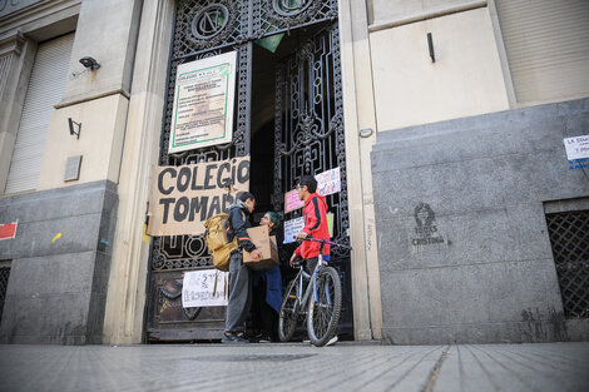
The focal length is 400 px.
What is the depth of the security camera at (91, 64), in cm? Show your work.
Edge pixels: (82, 57), (97, 69)
Real size ≈ 36.3 cm
Size in pixels = sqrt((97 - 82)^2 + (69 - 57)^2) = 19 px
Distance = focal length * real size / size in pixels = 400 * 36.3 / 19 = 764.2 cm
